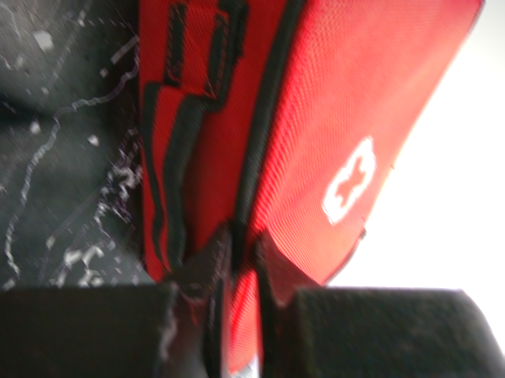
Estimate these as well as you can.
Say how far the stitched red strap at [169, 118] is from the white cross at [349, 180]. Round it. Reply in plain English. ~13cm
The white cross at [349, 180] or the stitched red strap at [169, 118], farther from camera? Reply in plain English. That's the white cross.
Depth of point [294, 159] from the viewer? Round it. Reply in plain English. The depth is 13cm.
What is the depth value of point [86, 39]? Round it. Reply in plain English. It's about 13cm away.
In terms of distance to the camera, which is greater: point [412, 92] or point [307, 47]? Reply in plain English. Point [412, 92] is the more distant one.
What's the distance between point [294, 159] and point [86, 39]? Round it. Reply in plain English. About 10cm.
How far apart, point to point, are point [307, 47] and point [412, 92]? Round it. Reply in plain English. Straight line: 15cm.
